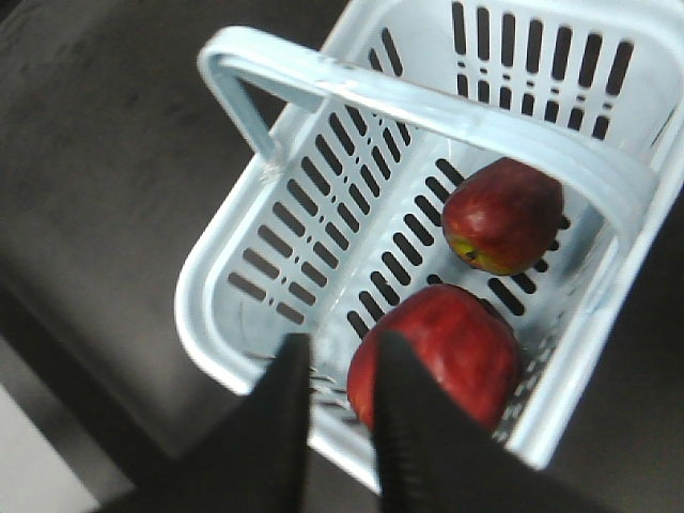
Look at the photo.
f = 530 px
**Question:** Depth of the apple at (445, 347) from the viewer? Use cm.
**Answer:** Depth: 25.7 centimeters.

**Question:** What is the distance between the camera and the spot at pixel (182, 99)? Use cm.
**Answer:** Its depth is about 52.3 centimeters.

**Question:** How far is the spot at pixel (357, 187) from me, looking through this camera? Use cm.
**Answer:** About 38.3 centimeters from the camera.

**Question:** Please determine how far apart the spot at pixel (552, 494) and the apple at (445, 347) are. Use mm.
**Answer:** About 197 millimeters, straight-line.

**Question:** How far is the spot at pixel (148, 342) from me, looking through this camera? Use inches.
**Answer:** About 17.5 inches from the camera.

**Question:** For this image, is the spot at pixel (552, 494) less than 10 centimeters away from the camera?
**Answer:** yep

